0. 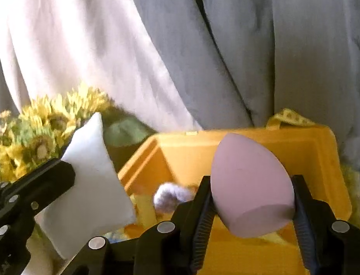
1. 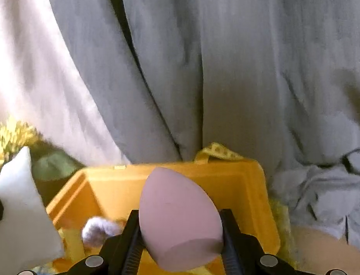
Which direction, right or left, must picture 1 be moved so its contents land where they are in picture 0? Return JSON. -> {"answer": "right"}
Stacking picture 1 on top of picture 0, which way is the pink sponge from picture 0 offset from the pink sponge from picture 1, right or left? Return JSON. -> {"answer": "right"}
